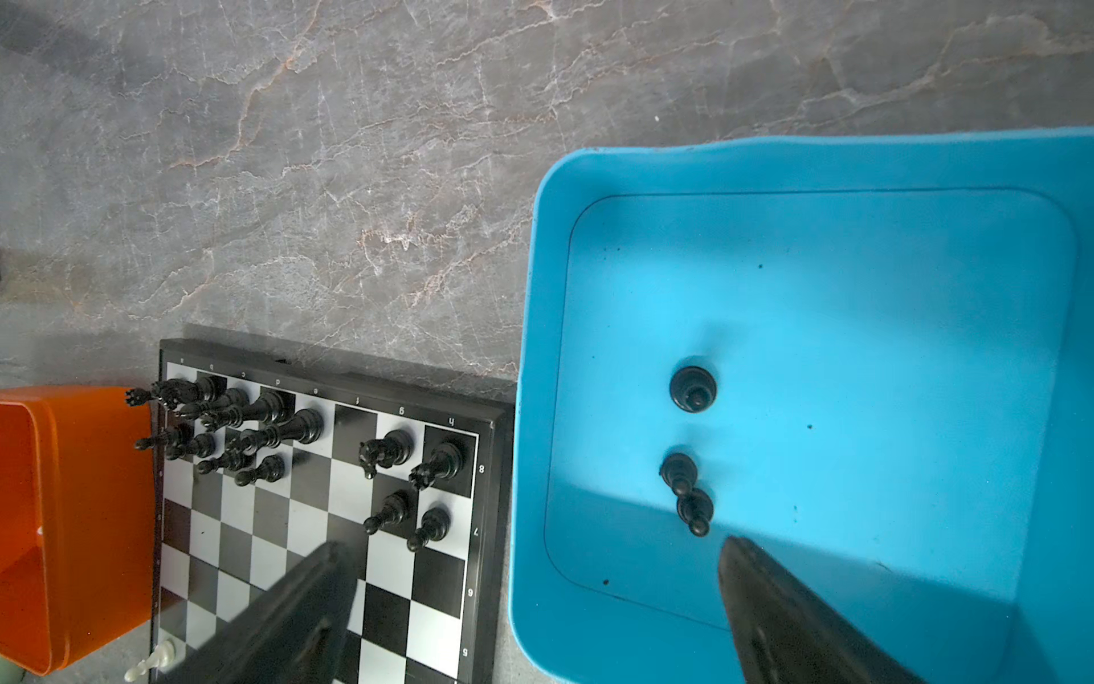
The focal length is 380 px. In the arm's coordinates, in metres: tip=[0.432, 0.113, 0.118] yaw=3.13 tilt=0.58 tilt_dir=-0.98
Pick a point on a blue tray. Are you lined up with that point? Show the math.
Blue tray: pixel (829, 172)
Spot straight below the gripper: (602, 448)
Error right in the image: about 0.086 m
Error up in the image: about 0.106 m
Image right, in the arm's axes = (cos(yaw), sin(yaw)) = (cos(3.13), sin(3.13)) = (-1.000, 0.012)
Image up, in the arm's axes = (-sin(yaw), cos(yaw)) = (-0.012, -1.000)
Move = error right * image right + error up * image up = 0.086 * (-1.000, 0.012) + 0.106 * (-0.012, -1.000) = (-0.087, -0.105) m
Target = tip + move = (0.432, 0.113) + (-0.087, -0.105) = (0.345, 0.008) m
Length of the move = sqrt((-0.087)^2 + (-0.105)^2) = 0.136 m
Lined up (within 0.02 m)? 0.136 >= 0.02, so no
